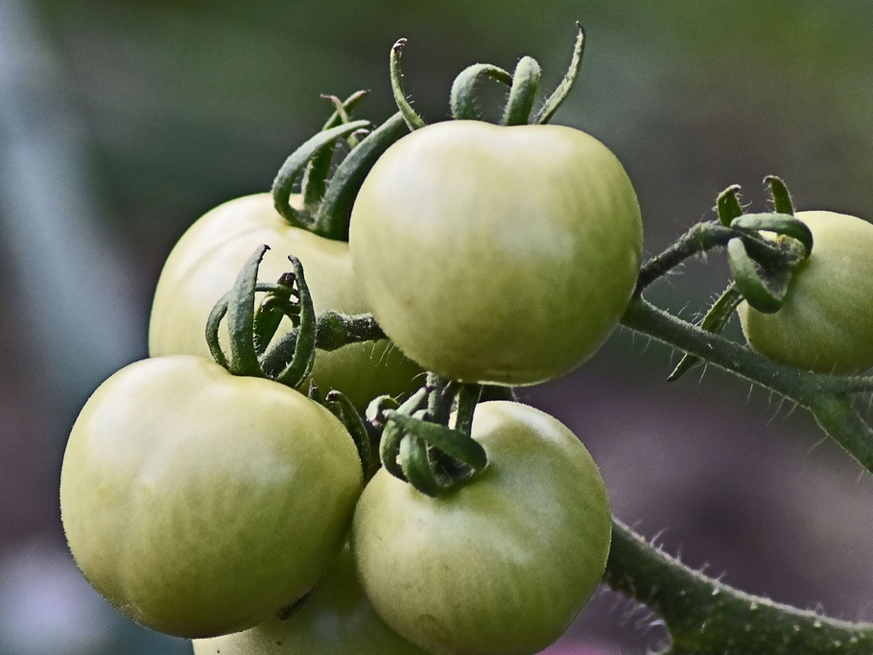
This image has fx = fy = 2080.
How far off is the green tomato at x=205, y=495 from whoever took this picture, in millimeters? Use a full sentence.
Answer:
Measured from the camera, the green tomato at x=205, y=495 is 334 millimeters away.
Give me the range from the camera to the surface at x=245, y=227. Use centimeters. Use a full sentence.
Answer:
The z-distance from the camera to the surface at x=245, y=227 is 37 centimeters.
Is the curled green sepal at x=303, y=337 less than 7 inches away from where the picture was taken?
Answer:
no
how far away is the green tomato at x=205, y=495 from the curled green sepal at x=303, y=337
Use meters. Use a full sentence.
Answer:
The straight-line distance between the curled green sepal at x=303, y=337 and the green tomato at x=205, y=495 is 0.03 meters.
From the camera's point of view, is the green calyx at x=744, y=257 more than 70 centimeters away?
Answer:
no
